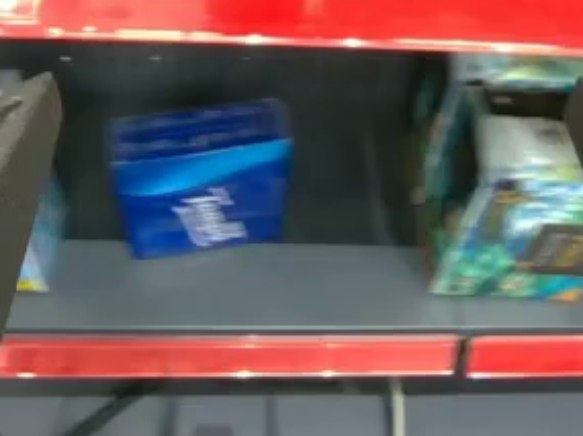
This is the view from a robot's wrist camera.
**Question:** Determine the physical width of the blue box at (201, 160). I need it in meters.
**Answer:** Somewhere near 0.145 meters.

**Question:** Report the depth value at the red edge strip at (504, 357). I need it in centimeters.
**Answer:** About 63.6 centimeters from the camera.

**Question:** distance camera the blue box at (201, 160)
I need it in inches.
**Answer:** Close to 21.9 inches.

